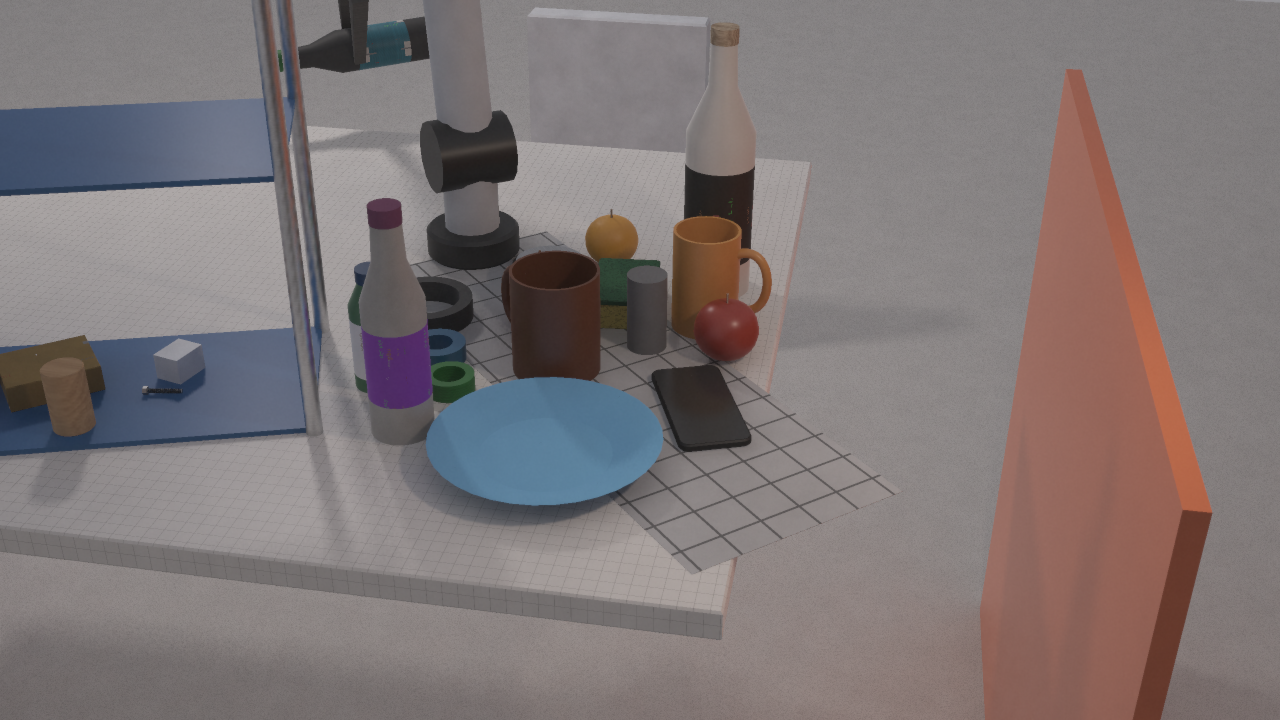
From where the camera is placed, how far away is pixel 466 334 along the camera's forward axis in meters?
1.522

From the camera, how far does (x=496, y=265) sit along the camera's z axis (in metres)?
1.664

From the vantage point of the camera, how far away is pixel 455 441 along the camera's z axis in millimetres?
1315

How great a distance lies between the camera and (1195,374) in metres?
2.960

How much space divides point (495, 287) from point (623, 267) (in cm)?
15.1

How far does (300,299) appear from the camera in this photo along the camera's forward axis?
127.4cm

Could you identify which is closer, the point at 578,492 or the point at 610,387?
the point at 578,492

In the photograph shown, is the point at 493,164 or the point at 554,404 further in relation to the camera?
the point at 493,164

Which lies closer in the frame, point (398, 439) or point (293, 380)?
point (398, 439)

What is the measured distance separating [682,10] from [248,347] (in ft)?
13.344

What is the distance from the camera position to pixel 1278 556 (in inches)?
95.34

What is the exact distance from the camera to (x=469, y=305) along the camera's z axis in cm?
153.4

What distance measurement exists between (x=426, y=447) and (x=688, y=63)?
1574 mm

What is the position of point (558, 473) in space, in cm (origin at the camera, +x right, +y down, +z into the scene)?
(-7.4, 10.3, 128.6)

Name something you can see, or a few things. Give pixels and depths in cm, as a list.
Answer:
- mug (709, 268): 147.3 cm
- cylinder (68, 396): 131.1 cm

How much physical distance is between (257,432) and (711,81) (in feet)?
1.930

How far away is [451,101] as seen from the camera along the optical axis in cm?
159.0

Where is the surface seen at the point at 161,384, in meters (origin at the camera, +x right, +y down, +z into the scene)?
(-0.476, 0.024, 1.416)
